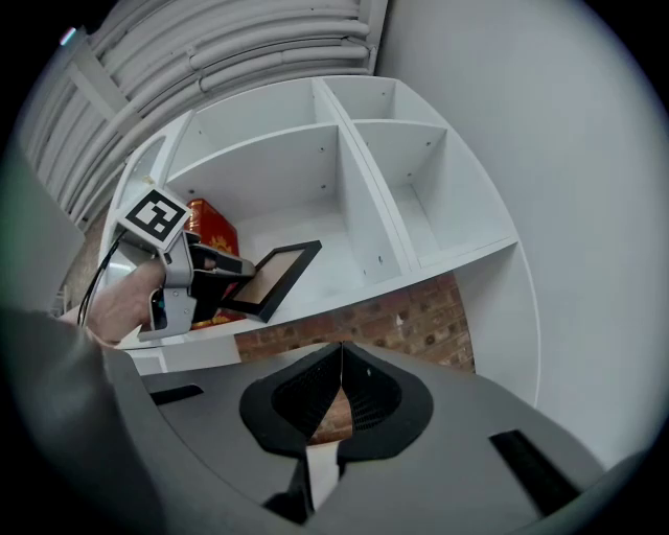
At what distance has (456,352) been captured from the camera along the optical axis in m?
0.465

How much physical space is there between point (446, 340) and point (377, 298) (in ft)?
0.998

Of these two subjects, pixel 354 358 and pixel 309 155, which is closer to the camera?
pixel 354 358

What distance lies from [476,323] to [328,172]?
0.611 m

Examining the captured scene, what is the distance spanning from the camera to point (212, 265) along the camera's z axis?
0.532 feet

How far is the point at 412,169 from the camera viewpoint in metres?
0.426

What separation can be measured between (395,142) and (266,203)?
381 mm

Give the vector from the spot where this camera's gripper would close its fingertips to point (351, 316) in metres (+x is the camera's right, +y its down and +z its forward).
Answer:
(0.036, 0.096, 0.367)

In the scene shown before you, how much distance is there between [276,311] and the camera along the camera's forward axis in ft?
0.570

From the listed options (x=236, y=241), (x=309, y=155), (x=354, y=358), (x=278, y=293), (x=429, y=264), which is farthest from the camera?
(x=236, y=241)

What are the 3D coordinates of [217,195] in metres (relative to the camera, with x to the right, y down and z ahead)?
(-0.306, -0.177, 0.311)

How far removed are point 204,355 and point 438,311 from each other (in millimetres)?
669

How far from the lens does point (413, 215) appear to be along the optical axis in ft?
1.592

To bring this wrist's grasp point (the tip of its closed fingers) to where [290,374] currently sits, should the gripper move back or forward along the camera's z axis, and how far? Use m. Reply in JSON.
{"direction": "back", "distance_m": 0.044}

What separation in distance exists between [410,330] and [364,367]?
474mm

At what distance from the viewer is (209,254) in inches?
6.36

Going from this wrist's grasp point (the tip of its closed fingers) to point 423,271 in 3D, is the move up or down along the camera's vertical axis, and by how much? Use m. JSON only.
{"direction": "up", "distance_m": 0.048}

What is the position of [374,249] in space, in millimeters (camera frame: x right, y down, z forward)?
(56, -32, 270)

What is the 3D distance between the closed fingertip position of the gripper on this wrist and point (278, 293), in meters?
0.096

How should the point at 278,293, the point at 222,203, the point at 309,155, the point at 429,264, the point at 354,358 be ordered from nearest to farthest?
the point at 354,358 < the point at 278,293 < the point at 429,264 < the point at 309,155 < the point at 222,203

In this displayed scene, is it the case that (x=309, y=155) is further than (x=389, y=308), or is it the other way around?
(x=389, y=308)

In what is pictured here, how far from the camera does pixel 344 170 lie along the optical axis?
0.997 ft

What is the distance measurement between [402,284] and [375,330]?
331 millimetres

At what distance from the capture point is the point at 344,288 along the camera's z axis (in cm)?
43.0

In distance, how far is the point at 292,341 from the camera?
44.8cm

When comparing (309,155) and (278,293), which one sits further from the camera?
(309,155)

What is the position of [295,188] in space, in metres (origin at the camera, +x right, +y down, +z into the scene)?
(-0.128, -0.216, 0.395)
